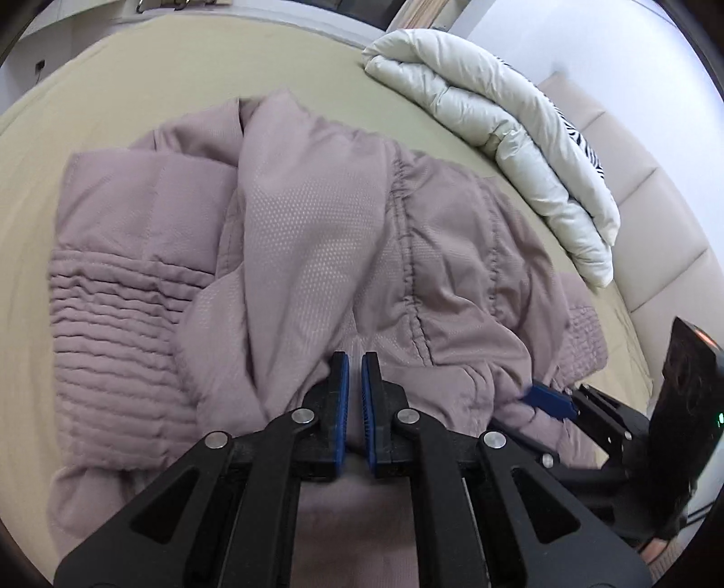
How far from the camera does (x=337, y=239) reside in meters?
0.12

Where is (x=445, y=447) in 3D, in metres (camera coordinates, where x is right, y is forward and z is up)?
(0.023, 0.063, -0.040)

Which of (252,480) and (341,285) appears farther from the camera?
(341,285)

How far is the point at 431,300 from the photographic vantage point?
14.3cm

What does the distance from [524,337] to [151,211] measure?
0.780ft

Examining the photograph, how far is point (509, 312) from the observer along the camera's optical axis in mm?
160

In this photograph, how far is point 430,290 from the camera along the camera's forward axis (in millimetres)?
141

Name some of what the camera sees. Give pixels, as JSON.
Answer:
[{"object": "headboard", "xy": [643, 216]}, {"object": "tan bed sheet", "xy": [136, 91]}]

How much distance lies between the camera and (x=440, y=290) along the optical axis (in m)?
0.14

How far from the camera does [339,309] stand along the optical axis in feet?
0.37

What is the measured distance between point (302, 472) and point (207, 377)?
56 mm

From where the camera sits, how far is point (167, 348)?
3.99 inches

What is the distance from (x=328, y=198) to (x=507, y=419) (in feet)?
0.54

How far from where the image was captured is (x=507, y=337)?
14.2cm

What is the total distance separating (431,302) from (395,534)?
113 millimetres

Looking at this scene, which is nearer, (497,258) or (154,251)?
(154,251)

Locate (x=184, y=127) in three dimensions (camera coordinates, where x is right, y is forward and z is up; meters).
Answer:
(-0.112, 0.131, 0.111)

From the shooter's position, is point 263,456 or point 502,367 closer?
point 263,456
